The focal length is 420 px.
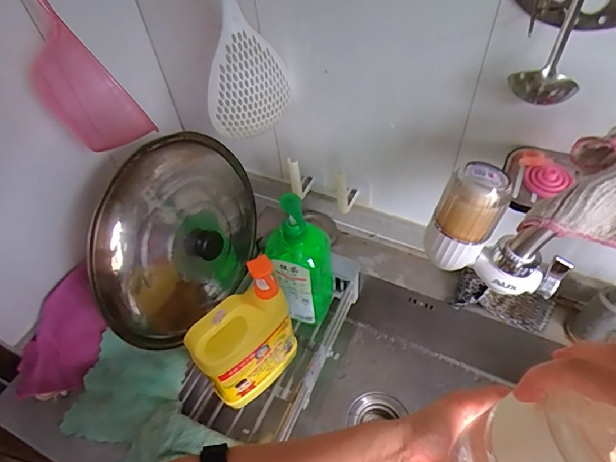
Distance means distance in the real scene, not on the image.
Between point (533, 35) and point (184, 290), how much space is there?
1.776 feet

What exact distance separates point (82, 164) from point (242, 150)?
0.253m

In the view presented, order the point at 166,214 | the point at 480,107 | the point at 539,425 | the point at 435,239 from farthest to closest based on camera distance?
the point at 166,214 > the point at 480,107 > the point at 435,239 > the point at 539,425

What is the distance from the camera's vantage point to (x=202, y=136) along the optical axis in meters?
0.616

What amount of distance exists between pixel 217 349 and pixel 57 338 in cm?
25.1

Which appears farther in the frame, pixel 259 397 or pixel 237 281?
pixel 237 281

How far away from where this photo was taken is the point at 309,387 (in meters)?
0.650

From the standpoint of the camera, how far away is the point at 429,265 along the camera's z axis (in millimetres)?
710

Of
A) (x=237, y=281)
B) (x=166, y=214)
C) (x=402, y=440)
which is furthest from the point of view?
(x=237, y=281)

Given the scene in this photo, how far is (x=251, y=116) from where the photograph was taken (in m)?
0.609

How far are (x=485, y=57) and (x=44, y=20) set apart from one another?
0.466 meters

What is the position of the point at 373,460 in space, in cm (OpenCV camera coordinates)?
(5.6, 19.7, 36.5)

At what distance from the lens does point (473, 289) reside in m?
0.659

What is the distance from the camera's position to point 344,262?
2.431 feet

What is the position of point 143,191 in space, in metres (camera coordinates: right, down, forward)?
(-0.221, -0.053, 0.569)

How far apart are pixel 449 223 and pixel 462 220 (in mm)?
12

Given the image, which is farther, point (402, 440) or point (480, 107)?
point (480, 107)

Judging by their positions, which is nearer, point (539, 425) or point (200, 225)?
point (539, 425)

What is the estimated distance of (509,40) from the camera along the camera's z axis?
1.519 ft

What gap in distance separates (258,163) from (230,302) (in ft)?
1.073

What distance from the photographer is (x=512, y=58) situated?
18.69 inches

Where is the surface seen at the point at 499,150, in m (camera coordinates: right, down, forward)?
(0.251, -0.105, 0.557)

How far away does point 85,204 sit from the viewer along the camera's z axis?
0.720m
